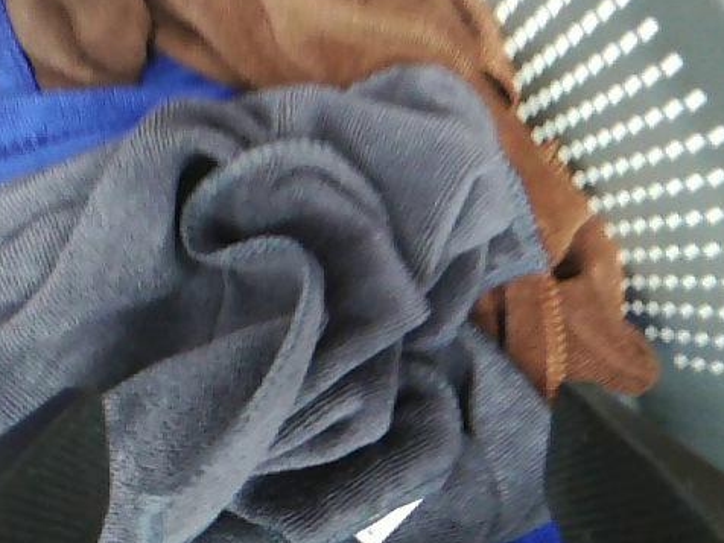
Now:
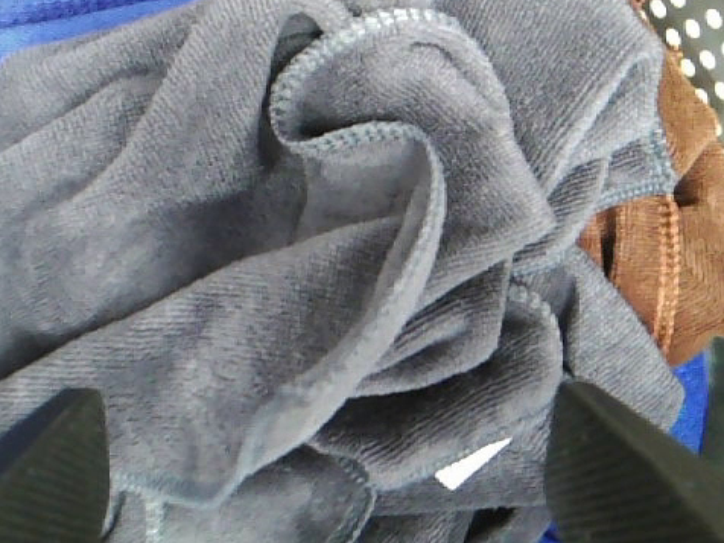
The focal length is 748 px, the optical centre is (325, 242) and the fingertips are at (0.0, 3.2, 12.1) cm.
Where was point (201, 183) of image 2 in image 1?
[126, 294]
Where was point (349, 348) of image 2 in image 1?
[228, 439]
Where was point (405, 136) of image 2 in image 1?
[289, 248]
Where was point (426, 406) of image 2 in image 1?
[339, 477]
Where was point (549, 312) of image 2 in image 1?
[446, 384]
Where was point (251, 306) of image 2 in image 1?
[166, 404]
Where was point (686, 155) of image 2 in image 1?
[561, 236]
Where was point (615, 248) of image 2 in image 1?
[506, 321]
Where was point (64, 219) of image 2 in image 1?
[3, 338]
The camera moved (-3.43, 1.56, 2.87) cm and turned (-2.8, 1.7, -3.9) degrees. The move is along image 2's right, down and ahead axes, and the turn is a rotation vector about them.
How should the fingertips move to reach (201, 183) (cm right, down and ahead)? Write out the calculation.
Match in image 1: (126, 294)
Lens distortion: small
Corrected for the turn = (126, 294) rotated by (2.8, -1.7, 3.9) degrees = (101, 243)
Parallax in x = 101 − 201 = -100 px
Pixels from centre = 101 − 325 = -224 px
Depth = (focal length × move right − pixels from centre × move ahead) ÷ parallax = (748 × (-3.43) − (-224) × 2.87) ÷ (-100) = (-2565.64 − (-642.88)) ÷ (-100) = -1922.76 ÷ (-100) = 19.2 cm
Right of the camera = (x − centre x) × depth ÷ focal length = (201 − 325) × 19.2 ÷ 748 = -3.2 cm
Down from the camera = (y − centre y) × depth ÷ focal length = (183 − 242) × 19.2 ÷ 748 = -1.5 cm
From the fingertips = (right, down, depth) − fingertips = (-3.2, -1.5, 19.2) − (0.0, 3.2, 12.1) = (-3.2, -4.7, 7.1) cm
Between the fingers? no
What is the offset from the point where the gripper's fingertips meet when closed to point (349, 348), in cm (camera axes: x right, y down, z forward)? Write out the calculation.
Match in image 1: (228, 439)
Lens distortion: small
Corrected for the turn = (228, 439) rotated by (2.8, -1.7, 3.9) degrees = (195, 393)
Parallax in x = 195 − 349 = -154 px
Pixels from centre = 195 − 325 = -130 px
Depth = (focal length × move right − pixels from centre × move ahead) ÷ parallax = (748 × (-3.43) − (-130) × 2.87) ÷ (-154) = (-2565.64 − (-373.1)) ÷ (-154) = -2192.54 ÷ (-154) = 14.2 cm
Right of the camera = (x − centre x) × depth ÷ focal length = (349 − 325) × 14.2 ÷ 748 = 0.5 cm
Down from the camera = (y − centre y) × depth ÷ focal length = (348 − 242) × 14.2 ÷ 748 = 2.0 cm
From the fingertips = (right, down, depth) − fingertips = (0.5, 2.0, 14.2) − (0.0, 3.2, 12.1) = (0.5, -1.2, 2.1) cm
Between the fingers? no
